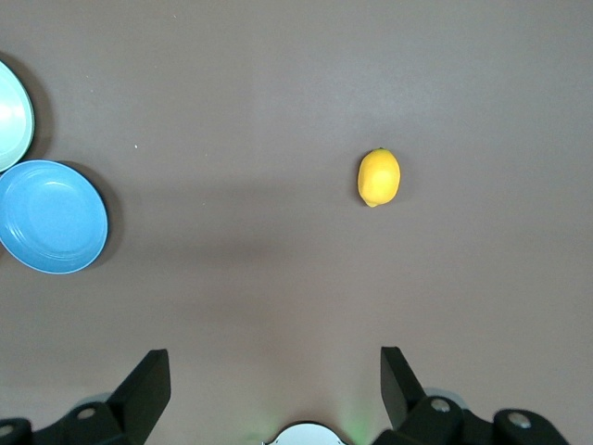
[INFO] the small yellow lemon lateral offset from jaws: Right by 13 centimeters
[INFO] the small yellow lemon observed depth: 53 centimeters
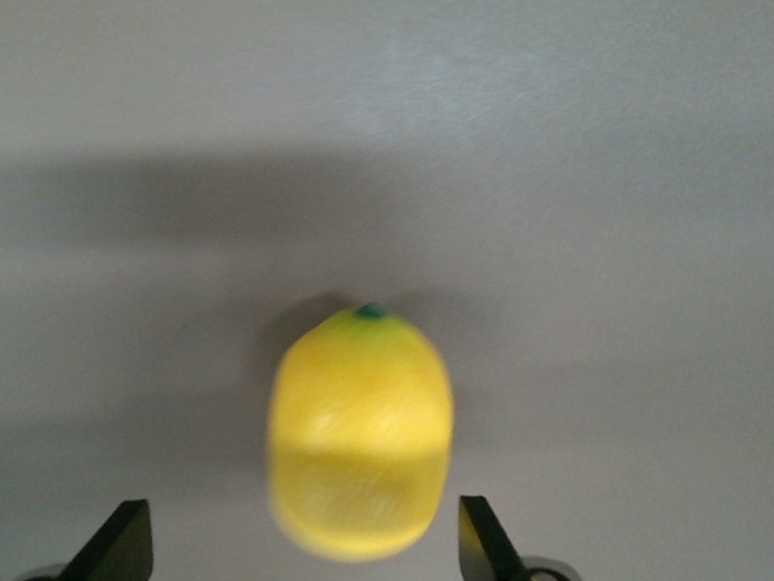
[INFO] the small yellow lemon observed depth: 15 centimeters
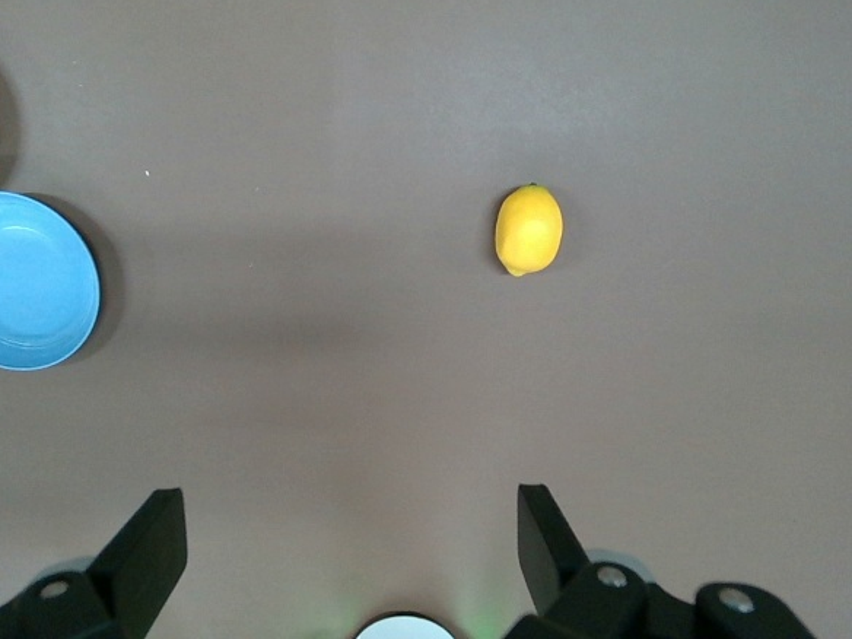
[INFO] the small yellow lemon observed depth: 53 centimeters
